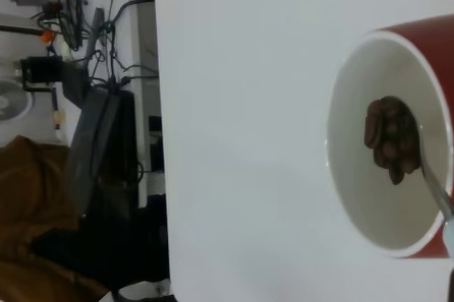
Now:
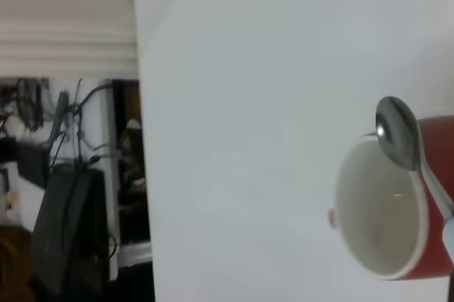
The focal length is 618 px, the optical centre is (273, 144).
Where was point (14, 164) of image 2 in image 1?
[60, 84]
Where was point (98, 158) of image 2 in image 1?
[129, 79]
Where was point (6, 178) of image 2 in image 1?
[55, 98]
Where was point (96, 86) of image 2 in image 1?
[126, 1]
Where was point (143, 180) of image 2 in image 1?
hidden
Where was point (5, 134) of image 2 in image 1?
[53, 53]
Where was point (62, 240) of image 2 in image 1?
[91, 163]
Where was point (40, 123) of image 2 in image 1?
[79, 41]
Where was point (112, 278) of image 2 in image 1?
[141, 205]
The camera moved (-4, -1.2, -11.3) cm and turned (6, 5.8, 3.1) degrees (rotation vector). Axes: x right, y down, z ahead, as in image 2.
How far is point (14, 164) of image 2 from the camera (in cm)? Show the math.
In image 1: (60, 84)
Lens distortion: small
Without the rotation = (60, 84) rotated by (-6, -5.8, -3.1) degrees = (-13, 162)
Parallax in x = -13 − 14 = -27 px
Pixels from centre = -13 − 273 = -286 px
Depth = (focal length × move right − pixels from centre × move ahead) ÷ parallax = (618 × (-4) − (-286) × (-11.3)) ÷ (-27) = (-2472 − 3231.8) ÷ (-27) = -5703.8 ÷ (-27) = 211.3 cm
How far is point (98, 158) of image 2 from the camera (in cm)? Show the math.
In image 1: (129, 79)
Lens distortion: small
Without the rotation = (129, 79) rotated by (-6, -5.8, -3.1) degrees = (60, 153)
Parallax in x = 60 − 98 = -38 px
Pixels from centre = 60 − 273 = -213 px
Depth = (focal length × move right − pixels from centre × move ahead) ÷ parallax = (618 × (-4) − (-213) × (-11.3)) ÷ (-38) = (-2472 − 2406.9) ÷ (-38) = -4878.9 ÷ (-38) = 128.4 cm
